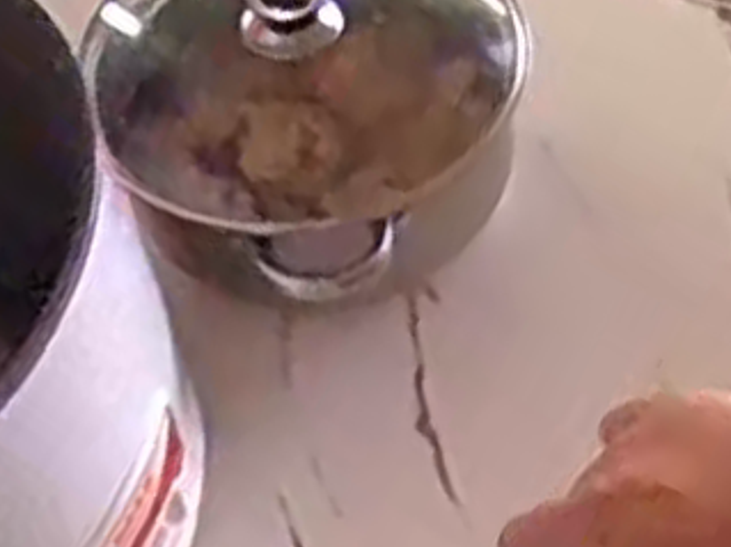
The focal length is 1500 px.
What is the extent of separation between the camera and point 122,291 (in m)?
0.675

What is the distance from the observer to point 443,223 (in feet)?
2.672

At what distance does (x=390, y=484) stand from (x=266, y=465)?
6.2 centimetres

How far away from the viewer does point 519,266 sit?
0.816 m

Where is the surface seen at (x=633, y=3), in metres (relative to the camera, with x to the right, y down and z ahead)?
(0.168, -0.170, 0.934)

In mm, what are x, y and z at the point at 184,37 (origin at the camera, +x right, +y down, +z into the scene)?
(-106, -139, 907)

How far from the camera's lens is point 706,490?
380 millimetres

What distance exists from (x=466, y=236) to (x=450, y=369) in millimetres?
82

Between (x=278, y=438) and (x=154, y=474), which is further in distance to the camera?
(x=278, y=438)

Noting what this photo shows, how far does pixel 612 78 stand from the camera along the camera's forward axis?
0.894m

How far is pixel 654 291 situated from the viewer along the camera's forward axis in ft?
2.648

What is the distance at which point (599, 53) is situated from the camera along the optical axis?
90.6cm

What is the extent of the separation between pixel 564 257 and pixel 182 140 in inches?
8.65

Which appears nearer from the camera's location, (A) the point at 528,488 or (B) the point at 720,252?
(A) the point at 528,488

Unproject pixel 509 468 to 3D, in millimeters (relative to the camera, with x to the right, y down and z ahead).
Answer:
(72, 97, 743)

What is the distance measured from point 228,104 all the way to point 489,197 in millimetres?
160

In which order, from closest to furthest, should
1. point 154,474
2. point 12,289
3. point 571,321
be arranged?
point 154,474, point 12,289, point 571,321

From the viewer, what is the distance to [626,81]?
0.893 meters

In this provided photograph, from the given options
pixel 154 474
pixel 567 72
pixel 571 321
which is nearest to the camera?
pixel 154 474

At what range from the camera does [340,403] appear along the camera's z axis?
76.5cm

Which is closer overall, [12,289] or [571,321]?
[12,289]

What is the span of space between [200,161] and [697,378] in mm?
294

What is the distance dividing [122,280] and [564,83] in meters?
0.333
